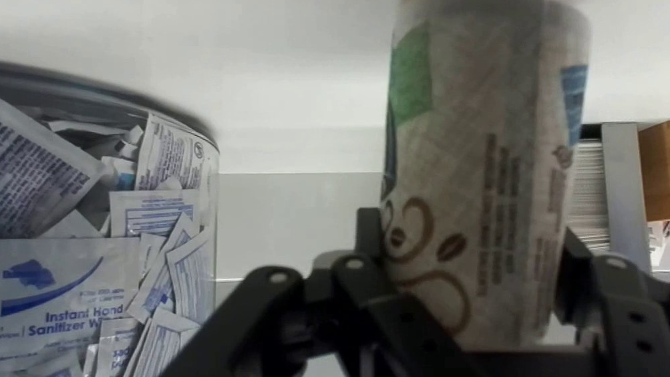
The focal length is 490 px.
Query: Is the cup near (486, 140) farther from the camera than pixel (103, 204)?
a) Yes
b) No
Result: b)
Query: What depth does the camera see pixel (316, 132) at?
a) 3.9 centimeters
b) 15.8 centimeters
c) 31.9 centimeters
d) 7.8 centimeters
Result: c)
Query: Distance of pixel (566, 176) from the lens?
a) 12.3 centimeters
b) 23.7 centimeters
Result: a)
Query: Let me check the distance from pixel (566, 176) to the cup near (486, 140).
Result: 2.5 centimeters
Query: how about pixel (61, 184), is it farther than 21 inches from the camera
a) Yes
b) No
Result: b)
